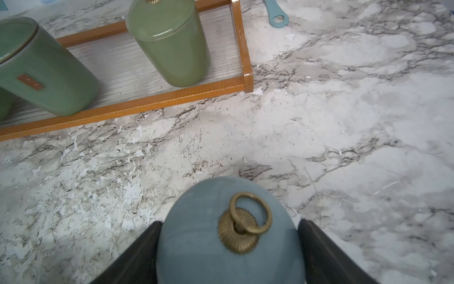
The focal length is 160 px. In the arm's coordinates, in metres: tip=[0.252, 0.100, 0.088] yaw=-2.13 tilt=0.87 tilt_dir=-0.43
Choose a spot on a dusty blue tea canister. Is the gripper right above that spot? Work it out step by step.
Dusty blue tea canister: pixel (204, 245)
Going straight down, the gripper lands at: (229, 231)
Gap right in the image ≈ -0.007 m
Gap up in the image ≈ -0.003 m
Image right, in the arm's axes = (cos(yaw), sin(yaw)) = (cos(-2.13), sin(-2.13)) = (-0.531, -0.848)
Image up, in the arm's axes = (-sin(yaw), cos(yaw)) = (0.848, -0.531)
Move = gap right · image right + gap up · image up = -0.007 · (-0.531, -0.848) + (-0.003) · (0.848, -0.531) = (0.001, 0.008) m
Target = tip + move = (0.252, 0.100) + (0.001, 0.008) = (0.253, 0.108) m
Length of the move = √(0.001² + 0.008²) = 0.008 m
Lined up (within 0.02 m)? 0.008 < 0.02, so yes
